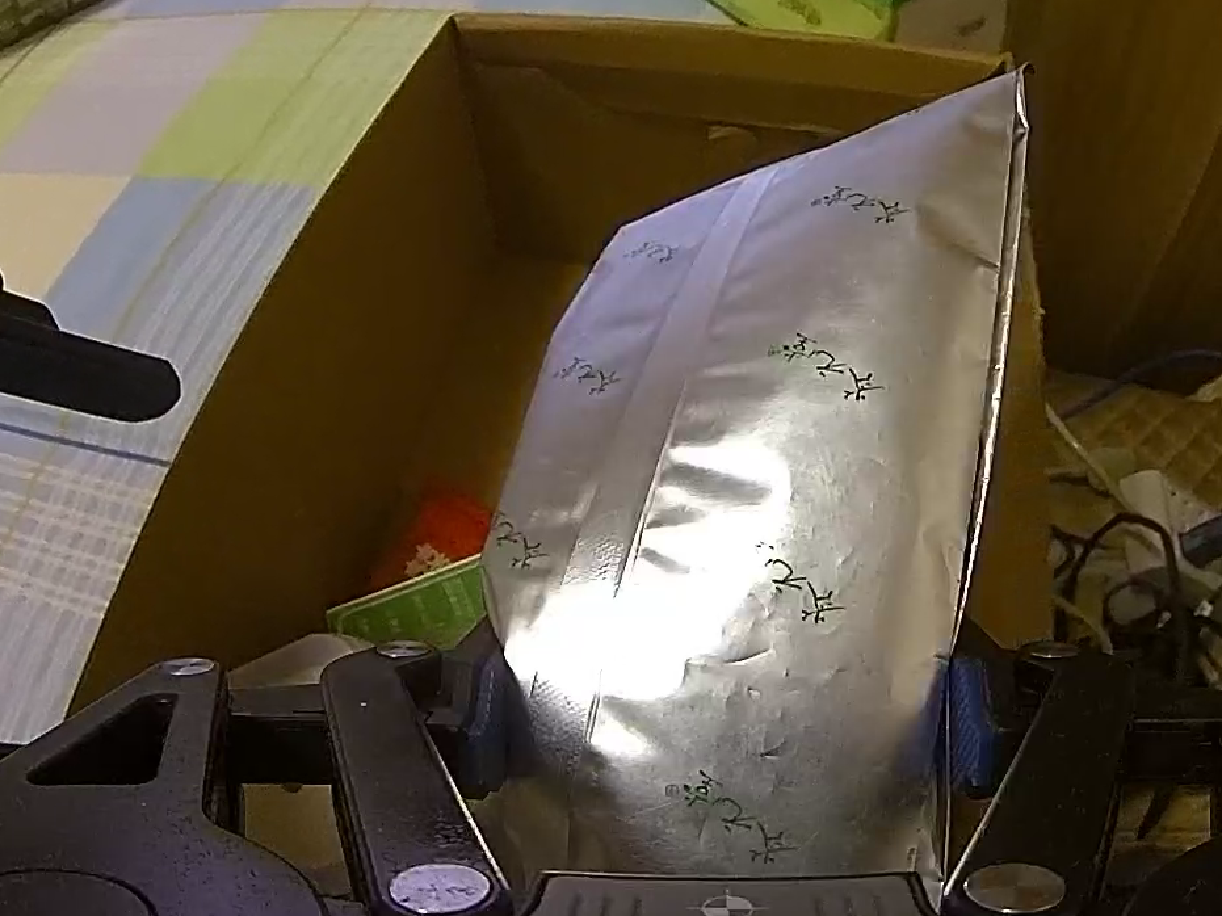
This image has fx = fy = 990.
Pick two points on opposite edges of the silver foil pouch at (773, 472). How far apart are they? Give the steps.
Real span: about 6.1 cm
Edges: (520, 438), (984, 502)
Span in the image = sqrt((984 - 520)^2 + (502 - 438)^2) = 468 px
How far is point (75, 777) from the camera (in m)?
0.07
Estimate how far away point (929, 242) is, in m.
0.13
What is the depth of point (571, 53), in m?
0.35
